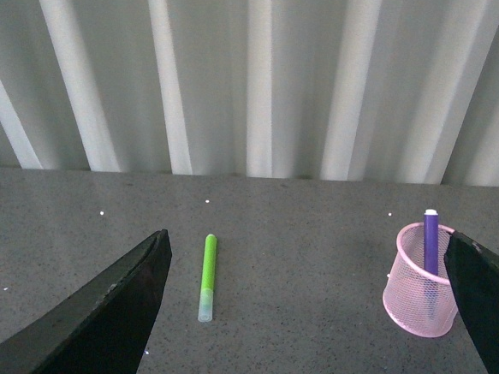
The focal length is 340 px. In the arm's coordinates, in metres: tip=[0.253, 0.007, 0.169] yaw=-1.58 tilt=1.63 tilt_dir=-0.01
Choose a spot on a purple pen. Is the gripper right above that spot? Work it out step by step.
Purple pen: pixel (430, 216)
Going straight down, the gripper lands: below the image
Gap right in the image ~ 0.172 m
Gap up in the image ~ 0.239 m
Image right, in the arm's axes = (cos(yaw), sin(yaw)) = (cos(-1.58), sin(-1.58)) = (-0.009, -1.000)
Image up, in the arm's axes = (-sin(yaw), cos(yaw)) = (1.000, -0.009)
Move = gap right * image right + gap up * image up = 0.172 * (-0.009, -1.000) + 0.239 * (1.000, -0.009) = (0.237, -0.174) m
Target = tip + move = (0.253, 0.007) + (0.237, -0.174) = (0.490, -0.167) m
Length of the move = sqrt(0.237**2 + (-0.174)**2) = 0.294 m
Lined up (within 0.02 m)? 0.294 >= 0.02, so no
